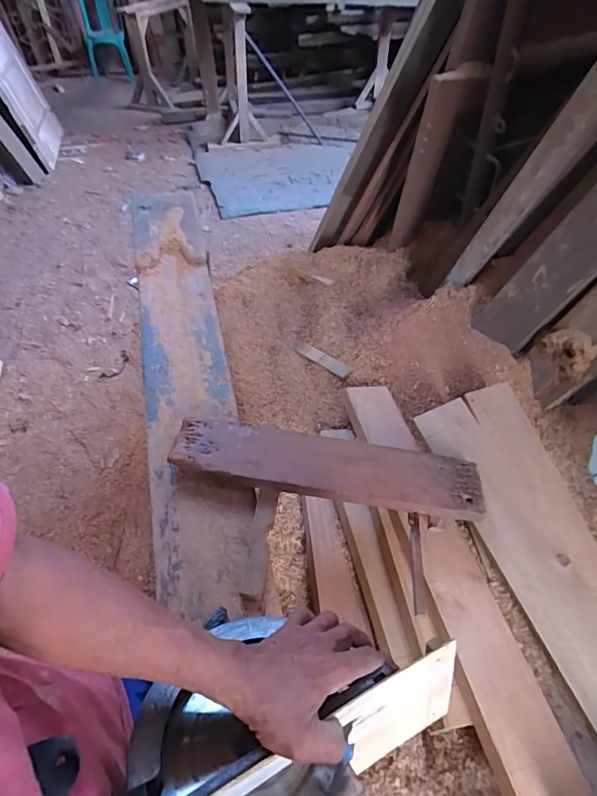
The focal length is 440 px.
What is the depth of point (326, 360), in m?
1.154
